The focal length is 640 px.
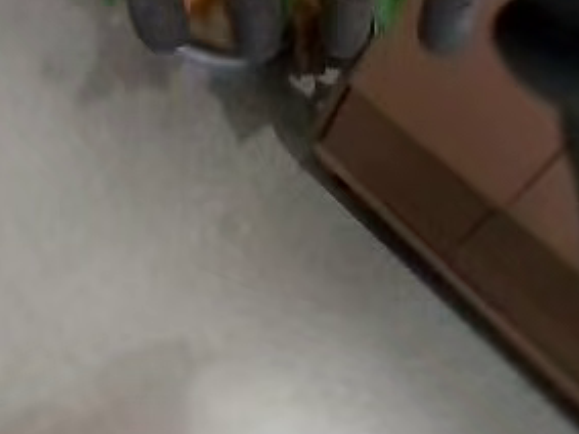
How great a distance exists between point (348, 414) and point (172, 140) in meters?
0.433

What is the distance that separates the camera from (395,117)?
0.710 m

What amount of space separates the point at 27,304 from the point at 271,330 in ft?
0.915

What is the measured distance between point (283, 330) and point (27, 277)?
303 millimetres

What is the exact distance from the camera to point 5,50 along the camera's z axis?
0.907 meters

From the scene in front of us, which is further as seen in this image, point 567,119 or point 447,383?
point 447,383

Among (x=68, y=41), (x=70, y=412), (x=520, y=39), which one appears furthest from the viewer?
(x=68, y=41)

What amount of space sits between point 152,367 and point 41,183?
0.279 m

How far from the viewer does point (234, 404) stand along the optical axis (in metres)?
0.707

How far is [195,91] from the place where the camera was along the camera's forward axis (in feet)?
3.121

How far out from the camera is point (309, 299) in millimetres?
801

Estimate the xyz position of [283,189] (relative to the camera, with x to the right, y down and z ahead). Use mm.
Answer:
(-9, -39, 888)

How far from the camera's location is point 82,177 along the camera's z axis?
0.819 metres

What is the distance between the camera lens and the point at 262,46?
0.189 meters

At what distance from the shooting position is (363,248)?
86.4cm

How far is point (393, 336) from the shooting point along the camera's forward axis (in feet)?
2.625

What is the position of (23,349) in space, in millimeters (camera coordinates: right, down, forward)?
(-285, 141, 681)

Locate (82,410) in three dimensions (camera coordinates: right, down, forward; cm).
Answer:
(-21.5, 20.1, 66.4)

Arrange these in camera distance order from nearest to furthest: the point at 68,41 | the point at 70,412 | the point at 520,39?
the point at 520,39, the point at 70,412, the point at 68,41

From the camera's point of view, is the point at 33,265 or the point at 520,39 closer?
the point at 520,39

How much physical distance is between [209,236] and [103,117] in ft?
0.776

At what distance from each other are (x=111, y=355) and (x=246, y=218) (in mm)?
251
